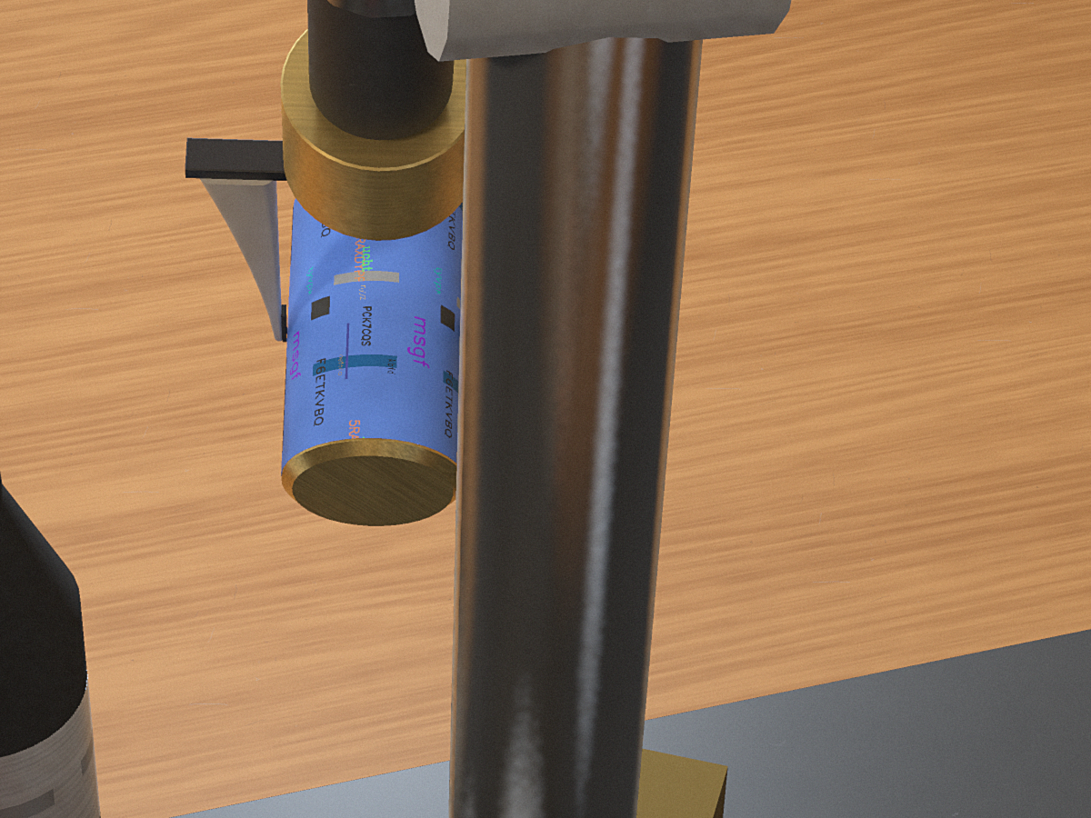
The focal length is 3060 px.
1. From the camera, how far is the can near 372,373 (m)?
1.086
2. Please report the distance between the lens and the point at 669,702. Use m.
2.140
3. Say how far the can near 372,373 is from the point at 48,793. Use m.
0.185
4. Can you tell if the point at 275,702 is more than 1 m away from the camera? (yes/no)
Yes.
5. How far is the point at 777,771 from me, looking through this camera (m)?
1.256
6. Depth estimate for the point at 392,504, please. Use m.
1.111
